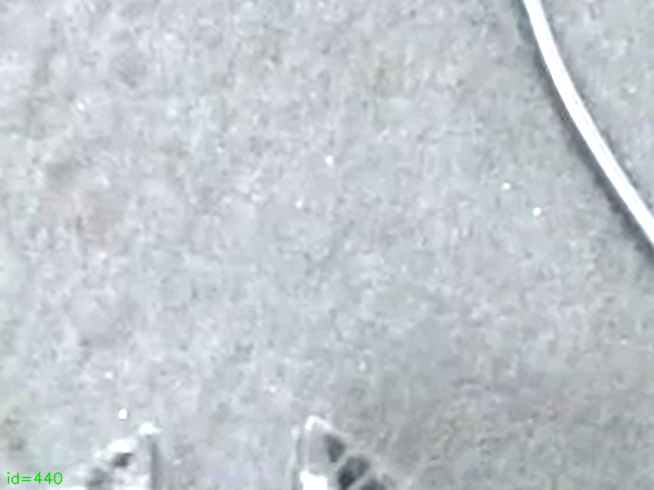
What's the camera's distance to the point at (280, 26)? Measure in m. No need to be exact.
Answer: 0.16 m
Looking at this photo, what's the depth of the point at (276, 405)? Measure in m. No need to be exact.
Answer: 0.15 m
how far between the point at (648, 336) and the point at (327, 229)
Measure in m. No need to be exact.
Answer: 0.05 m
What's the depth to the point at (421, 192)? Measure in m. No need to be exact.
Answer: 0.16 m
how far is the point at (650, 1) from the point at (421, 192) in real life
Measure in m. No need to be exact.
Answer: 0.04 m
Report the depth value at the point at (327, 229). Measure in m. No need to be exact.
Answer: 0.16 m
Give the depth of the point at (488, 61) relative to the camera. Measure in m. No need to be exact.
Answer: 0.16 m
